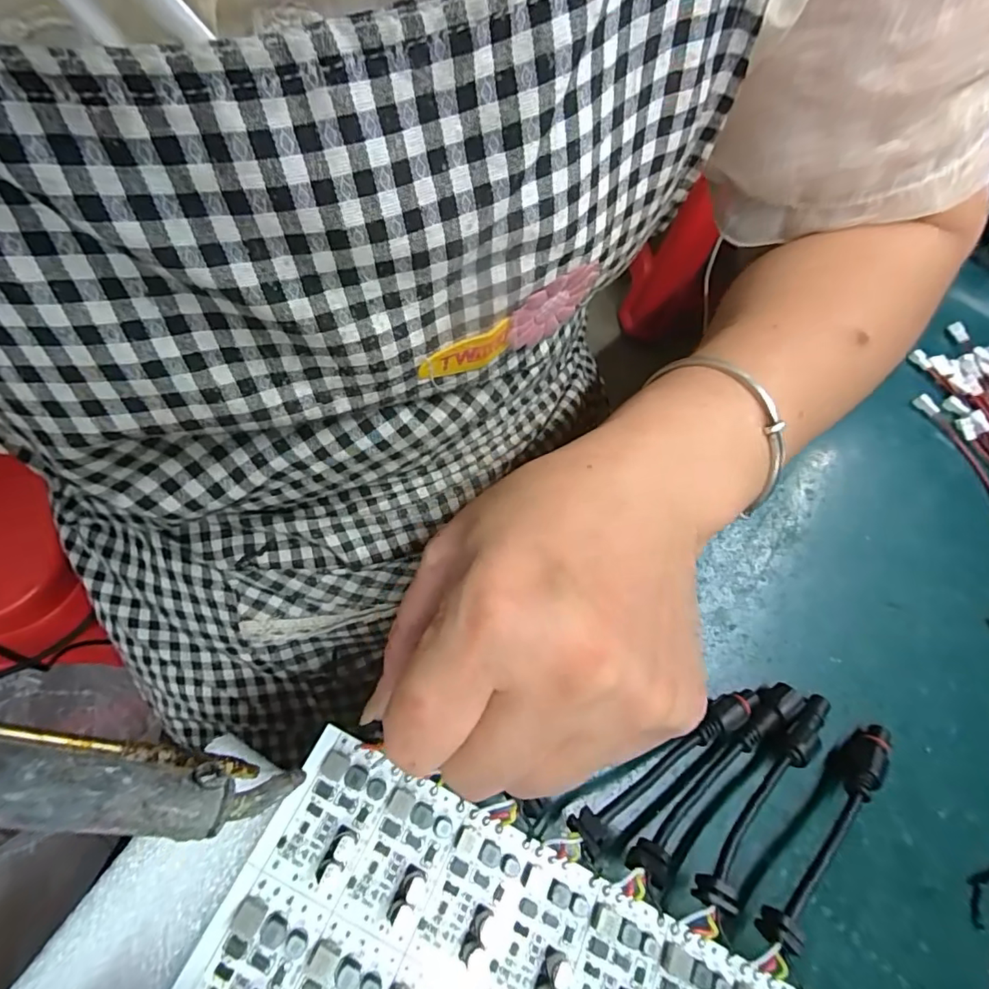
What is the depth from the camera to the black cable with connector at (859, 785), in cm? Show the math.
Opposite edges: (879, 725), (770, 948)
Physical span across the view: about 8.9 cm
Span in pixels = sqrt((879 - 770)^2 + (948 - 725)^2) = 248 px
Focal length: about 510 px
Depth = focal length * physical span / span in pixels = 510 * 8.9 / 248 = 18.3 cm
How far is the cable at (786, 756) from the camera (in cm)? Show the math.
Opposite edges: (814, 695), (712, 906)
Physical span across the view: about 8.4 cm
Span in pixels = sqrt((814 - 712)^2 + (906 - 695)^2) = 234 px
Depth = focal length * physical span / span in pixels = 510 * 8.4 / 234 = 18.3 cm
